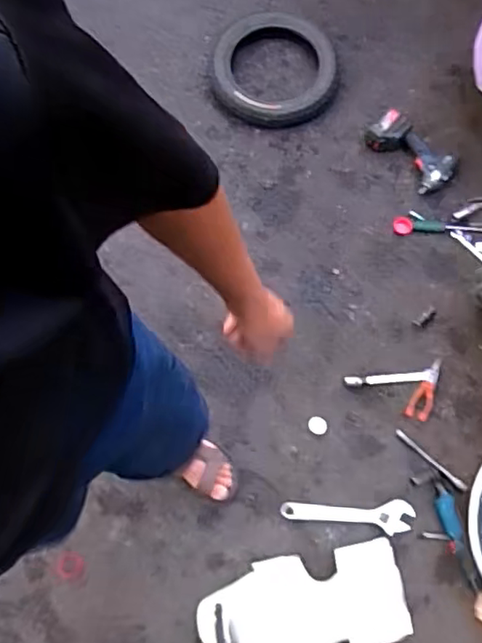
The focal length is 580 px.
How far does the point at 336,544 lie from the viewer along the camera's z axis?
1250mm

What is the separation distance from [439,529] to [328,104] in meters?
1.09

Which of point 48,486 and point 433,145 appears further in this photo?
point 433,145

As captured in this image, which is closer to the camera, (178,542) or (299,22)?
(178,542)

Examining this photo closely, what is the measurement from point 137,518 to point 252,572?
27.7 centimetres

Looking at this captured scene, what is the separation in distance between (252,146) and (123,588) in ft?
3.53

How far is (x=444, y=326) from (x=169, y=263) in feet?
2.29

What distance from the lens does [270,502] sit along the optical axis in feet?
4.30

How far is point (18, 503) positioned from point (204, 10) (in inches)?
59.62

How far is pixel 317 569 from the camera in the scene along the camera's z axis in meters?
1.22

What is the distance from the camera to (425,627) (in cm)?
120.6

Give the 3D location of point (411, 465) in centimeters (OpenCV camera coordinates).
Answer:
(39.7, 32.9, 129.5)

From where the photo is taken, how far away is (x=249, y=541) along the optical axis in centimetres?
129.9

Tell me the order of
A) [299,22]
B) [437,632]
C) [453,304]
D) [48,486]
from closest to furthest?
[48,486]
[437,632]
[453,304]
[299,22]

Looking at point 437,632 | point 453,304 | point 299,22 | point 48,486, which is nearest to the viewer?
point 48,486

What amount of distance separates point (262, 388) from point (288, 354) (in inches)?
3.98

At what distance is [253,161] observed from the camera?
1.52 m

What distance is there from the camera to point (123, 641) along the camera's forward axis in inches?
50.76

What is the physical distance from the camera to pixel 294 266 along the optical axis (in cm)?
143.9

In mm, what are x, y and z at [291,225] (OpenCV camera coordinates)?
(141, -249, 1473)

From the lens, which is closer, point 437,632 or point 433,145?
point 437,632

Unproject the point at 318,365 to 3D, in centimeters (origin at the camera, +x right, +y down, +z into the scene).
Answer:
(19.5, 10.2, 137.2)

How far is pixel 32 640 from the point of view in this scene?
130.4 cm
